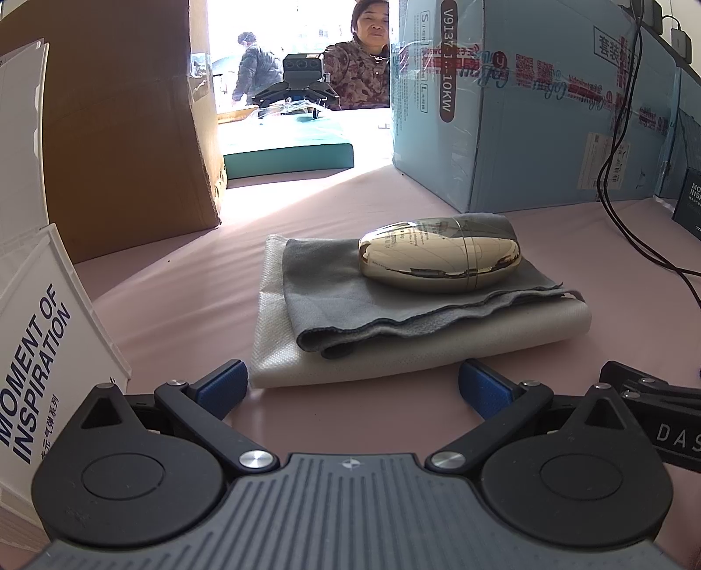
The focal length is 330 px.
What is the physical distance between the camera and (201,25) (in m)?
0.208

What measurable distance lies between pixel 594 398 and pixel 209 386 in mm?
130

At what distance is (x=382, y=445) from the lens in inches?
4.93

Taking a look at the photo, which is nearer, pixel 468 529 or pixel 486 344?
pixel 468 529

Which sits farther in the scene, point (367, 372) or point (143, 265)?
point (143, 265)

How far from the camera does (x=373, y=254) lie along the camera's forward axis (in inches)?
7.16

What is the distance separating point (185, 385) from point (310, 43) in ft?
12.692

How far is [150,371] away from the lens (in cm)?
15.4

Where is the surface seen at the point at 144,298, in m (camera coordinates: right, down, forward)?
(-0.151, 0.009, 0.204)

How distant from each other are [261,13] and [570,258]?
12.477 feet

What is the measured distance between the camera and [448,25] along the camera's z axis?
20.8 cm

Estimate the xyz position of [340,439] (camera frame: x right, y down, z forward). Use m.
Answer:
(-0.005, 0.065, 0.128)

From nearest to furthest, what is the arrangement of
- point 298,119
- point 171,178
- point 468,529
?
point 468,529 < point 171,178 < point 298,119

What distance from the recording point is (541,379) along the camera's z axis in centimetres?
14.5

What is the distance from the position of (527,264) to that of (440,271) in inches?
2.99

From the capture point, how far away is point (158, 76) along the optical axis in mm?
181

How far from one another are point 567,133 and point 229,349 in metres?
0.368

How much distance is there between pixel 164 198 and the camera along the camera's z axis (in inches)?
9.77

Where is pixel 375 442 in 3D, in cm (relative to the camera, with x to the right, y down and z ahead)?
(1.0, 6.5, 12.7)

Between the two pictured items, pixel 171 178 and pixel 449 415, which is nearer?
pixel 449 415

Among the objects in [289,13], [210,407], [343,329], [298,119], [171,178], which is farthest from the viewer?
[289,13]

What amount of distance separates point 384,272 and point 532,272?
0.097 meters

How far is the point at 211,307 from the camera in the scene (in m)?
0.196
